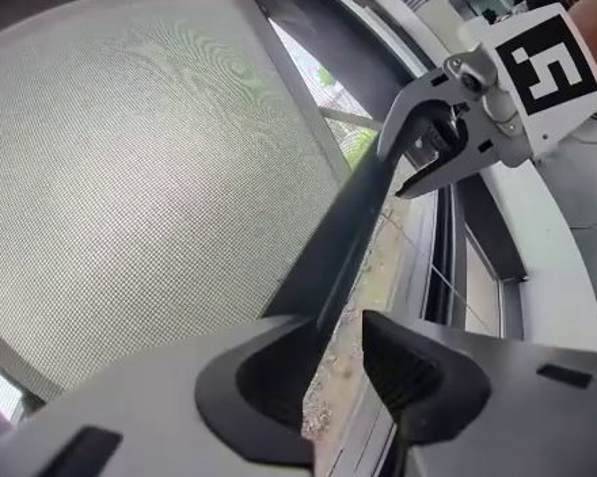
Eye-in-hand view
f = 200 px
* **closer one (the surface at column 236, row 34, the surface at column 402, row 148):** The surface at column 402, row 148.
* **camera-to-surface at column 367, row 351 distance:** 9.5 centimetres.
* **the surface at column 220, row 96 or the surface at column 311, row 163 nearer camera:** The surface at column 220, row 96.
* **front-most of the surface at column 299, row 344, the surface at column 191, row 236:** The surface at column 299, row 344.
